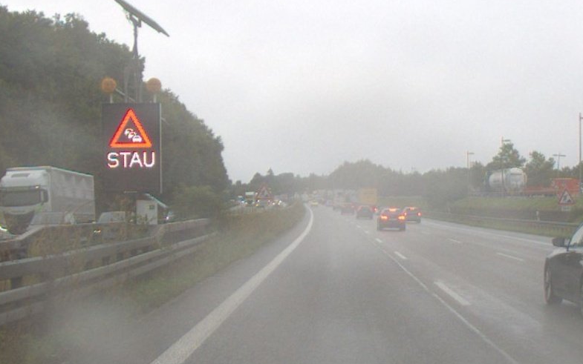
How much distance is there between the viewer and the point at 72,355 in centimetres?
1224

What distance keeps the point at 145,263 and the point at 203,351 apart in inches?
272

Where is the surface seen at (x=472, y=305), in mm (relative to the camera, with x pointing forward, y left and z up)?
(19651, -2994, -1942)

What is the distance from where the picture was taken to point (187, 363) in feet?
40.2

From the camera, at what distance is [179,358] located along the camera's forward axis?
495 inches

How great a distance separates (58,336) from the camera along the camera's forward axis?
42.5 feet

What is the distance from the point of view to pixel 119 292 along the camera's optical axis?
51.6 feet

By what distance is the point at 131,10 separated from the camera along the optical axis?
93.4 ft

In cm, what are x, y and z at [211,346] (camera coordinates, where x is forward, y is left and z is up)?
(1365, 90, -178)

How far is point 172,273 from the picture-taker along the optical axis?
2314cm

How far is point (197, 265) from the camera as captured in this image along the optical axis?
24943 millimetres

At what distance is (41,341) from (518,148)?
6066 cm

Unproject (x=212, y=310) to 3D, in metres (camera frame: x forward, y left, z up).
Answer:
(18.49, 1.20, -1.90)

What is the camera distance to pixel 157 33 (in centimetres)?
3047
